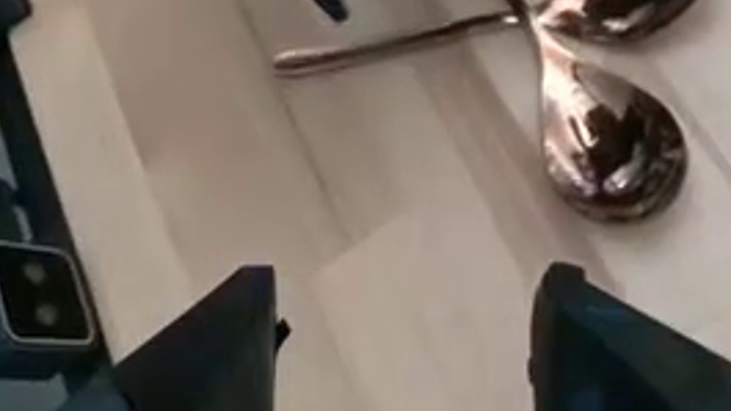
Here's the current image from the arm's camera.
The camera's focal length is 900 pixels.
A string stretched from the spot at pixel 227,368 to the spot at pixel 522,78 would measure 250 mm.
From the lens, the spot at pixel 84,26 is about 400 mm away.
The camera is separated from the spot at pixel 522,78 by 310 mm.
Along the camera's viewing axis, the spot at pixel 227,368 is 76 mm out.
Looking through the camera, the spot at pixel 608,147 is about 283 mm away.
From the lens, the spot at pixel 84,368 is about 357 mm away.
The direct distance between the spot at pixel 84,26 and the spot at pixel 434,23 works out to 173 mm.
